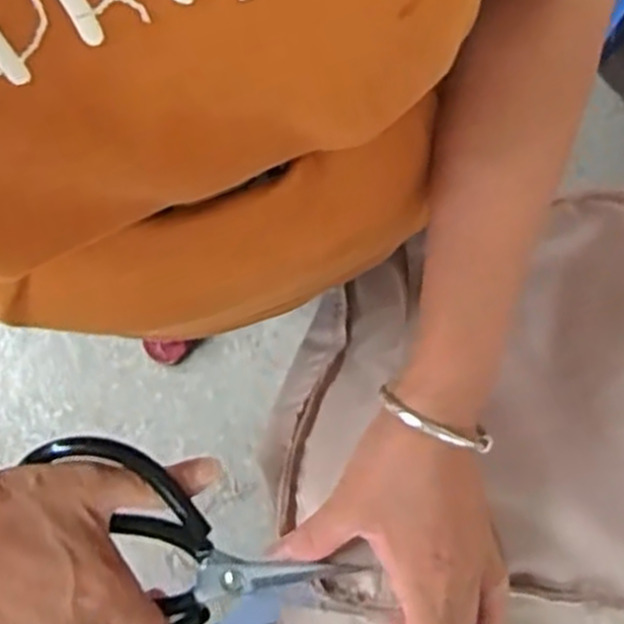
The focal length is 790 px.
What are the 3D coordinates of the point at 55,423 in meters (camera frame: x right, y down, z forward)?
(-0.362, 0.153, 1.253)

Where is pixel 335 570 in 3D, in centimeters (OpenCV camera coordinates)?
(1.5, 13.1, 43.0)

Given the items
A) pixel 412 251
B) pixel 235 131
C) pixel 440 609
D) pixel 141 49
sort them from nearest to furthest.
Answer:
pixel 141 49 < pixel 235 131 < pixel 440 609 < pixel 412 251

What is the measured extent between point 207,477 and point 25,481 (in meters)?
0.085

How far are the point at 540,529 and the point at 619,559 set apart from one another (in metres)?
0.044

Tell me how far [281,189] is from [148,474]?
165mm

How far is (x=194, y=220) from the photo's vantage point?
35.0 cm

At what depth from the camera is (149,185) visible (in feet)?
0.925

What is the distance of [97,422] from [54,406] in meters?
0.068

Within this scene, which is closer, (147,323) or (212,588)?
(147,323)

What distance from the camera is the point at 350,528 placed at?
0.412 metres

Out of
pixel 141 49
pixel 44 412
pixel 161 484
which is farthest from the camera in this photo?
pixel 44 412

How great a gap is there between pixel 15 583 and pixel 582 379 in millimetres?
316

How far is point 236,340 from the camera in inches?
49.66

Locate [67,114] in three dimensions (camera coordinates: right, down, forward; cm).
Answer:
(-7.2, -6.0, 24.3)

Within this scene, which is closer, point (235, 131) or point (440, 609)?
point (235, 131)

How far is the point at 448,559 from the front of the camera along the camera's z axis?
1.265 ft

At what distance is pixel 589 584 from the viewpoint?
0.422m

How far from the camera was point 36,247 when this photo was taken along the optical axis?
28.3 centimetres

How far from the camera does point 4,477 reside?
1.343 feet

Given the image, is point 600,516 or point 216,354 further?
point 216,354

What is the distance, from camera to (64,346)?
1268 mm

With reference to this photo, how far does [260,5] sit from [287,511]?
307 mm
